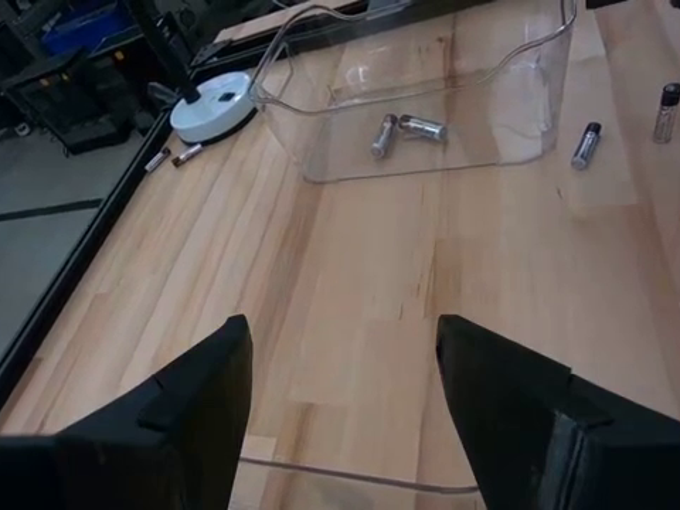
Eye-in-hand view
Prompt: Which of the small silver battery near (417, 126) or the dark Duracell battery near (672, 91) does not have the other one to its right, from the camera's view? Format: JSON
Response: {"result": "the dark Duracell battery"}

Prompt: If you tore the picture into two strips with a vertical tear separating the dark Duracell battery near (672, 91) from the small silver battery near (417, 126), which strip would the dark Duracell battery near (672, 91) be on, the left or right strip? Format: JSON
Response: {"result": "right"}

